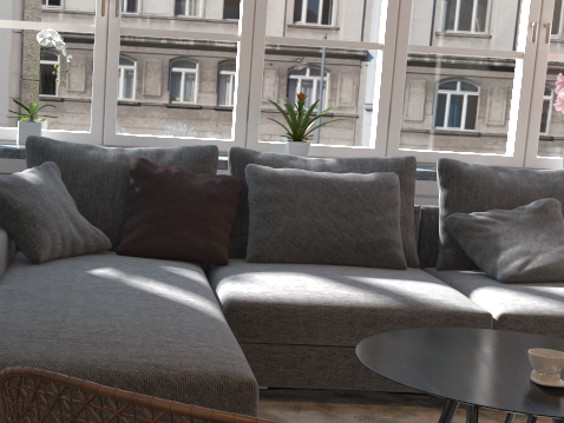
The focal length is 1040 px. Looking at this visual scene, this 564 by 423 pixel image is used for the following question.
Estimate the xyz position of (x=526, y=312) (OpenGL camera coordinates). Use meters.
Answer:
(0.86, -0.36, -3.79)

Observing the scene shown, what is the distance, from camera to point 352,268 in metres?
4.26

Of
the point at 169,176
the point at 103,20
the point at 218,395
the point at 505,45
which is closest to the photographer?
the point at 218,395

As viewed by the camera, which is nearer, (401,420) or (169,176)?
(401,420)

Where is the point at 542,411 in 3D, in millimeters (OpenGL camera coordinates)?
(560, -436, -2309)

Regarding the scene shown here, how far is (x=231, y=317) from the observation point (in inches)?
142

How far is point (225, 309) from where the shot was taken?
3.61 metres

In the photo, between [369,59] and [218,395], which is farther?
[369,59]

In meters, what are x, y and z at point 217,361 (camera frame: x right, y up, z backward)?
(-0.17, -0.39, -2.71)

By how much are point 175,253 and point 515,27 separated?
2029 inches

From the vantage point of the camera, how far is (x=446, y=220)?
176 inches

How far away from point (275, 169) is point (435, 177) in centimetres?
89

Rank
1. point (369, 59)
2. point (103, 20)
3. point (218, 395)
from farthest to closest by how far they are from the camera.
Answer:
point (369, 59) → point (103, 20) → point (218, 395)

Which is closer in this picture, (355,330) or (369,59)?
(355,330)

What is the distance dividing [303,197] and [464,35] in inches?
2022

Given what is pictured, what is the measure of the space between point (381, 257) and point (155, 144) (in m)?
1.33

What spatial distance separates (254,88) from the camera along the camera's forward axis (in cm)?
504

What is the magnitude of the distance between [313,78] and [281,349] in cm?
5526

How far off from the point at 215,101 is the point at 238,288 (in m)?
56.2

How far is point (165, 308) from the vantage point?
322 cm

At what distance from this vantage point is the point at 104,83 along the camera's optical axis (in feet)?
16.2

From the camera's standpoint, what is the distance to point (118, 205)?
428 cm

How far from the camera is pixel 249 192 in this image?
4.35 m
